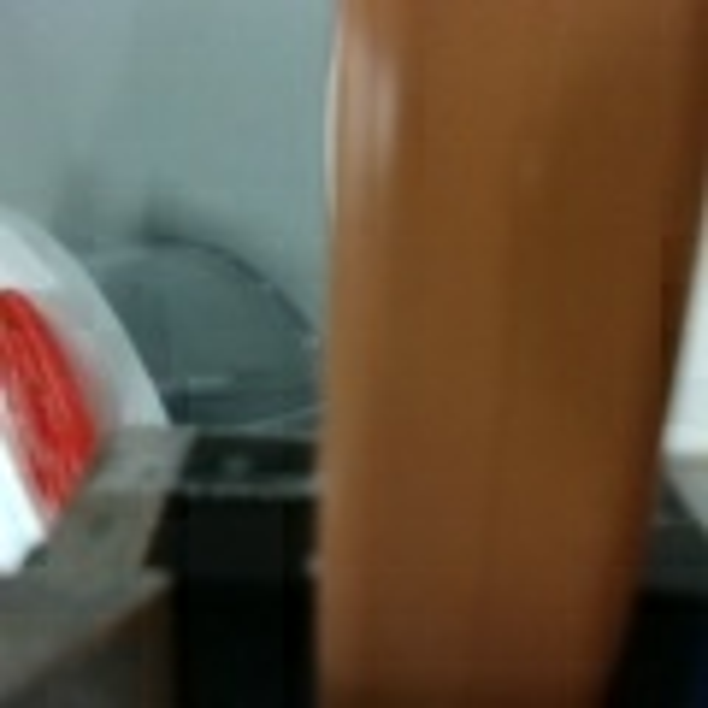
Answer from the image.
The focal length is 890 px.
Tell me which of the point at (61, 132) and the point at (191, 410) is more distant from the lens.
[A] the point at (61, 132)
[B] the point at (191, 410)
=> A
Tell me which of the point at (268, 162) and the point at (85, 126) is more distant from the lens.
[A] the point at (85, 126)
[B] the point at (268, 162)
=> A
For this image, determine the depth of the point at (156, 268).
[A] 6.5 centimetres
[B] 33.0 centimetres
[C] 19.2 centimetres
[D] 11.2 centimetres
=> B
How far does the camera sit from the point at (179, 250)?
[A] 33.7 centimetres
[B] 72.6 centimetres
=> A
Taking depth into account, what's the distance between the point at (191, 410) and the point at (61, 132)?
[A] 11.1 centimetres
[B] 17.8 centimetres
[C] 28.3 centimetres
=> B
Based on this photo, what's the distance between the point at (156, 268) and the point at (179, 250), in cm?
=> 1.3 centimetres
